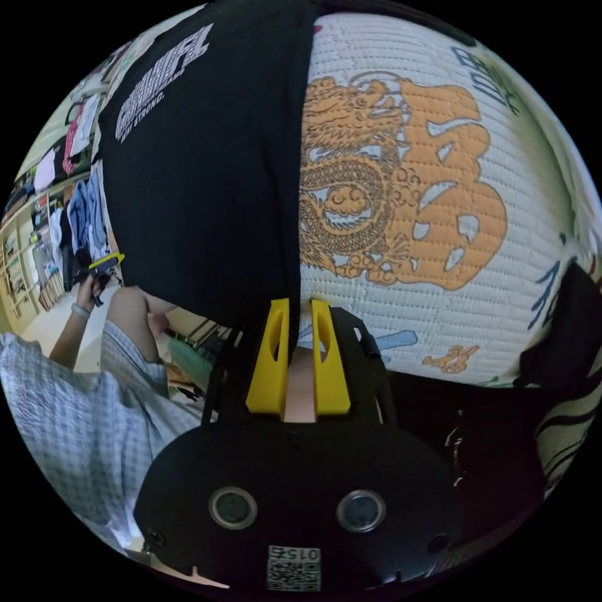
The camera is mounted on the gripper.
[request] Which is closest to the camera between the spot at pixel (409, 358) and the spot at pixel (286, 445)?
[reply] spot at pixel (286, 445)
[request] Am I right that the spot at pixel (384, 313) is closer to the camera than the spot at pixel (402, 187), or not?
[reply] no
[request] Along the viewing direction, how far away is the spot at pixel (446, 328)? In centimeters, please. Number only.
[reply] 14
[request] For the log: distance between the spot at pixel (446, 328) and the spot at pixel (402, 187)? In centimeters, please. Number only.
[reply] 13
